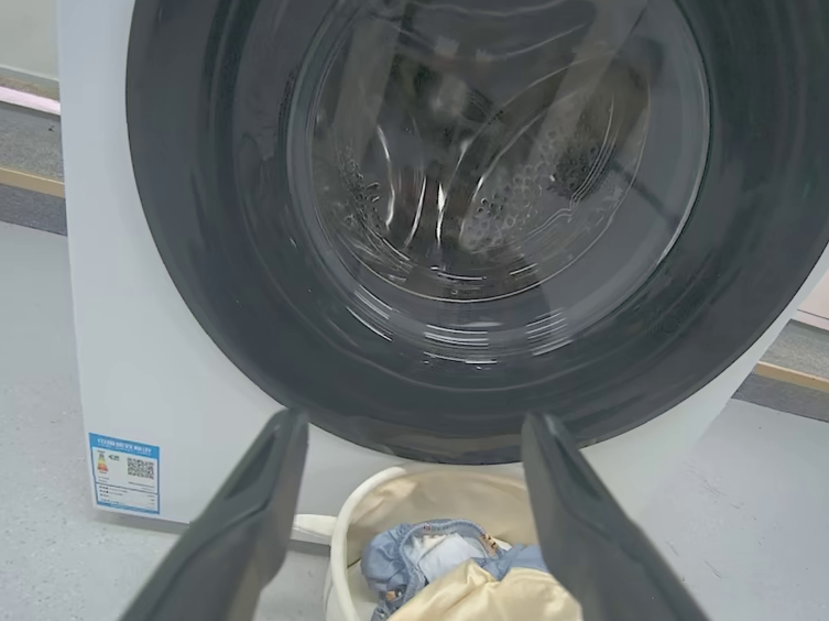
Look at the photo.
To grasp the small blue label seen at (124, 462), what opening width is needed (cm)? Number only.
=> 6.8
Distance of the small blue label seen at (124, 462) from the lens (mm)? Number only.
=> 537
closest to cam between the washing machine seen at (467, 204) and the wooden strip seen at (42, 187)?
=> washing machine
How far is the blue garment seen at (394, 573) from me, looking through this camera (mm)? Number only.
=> 473
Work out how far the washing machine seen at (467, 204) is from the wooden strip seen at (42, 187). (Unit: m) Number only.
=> 1.012
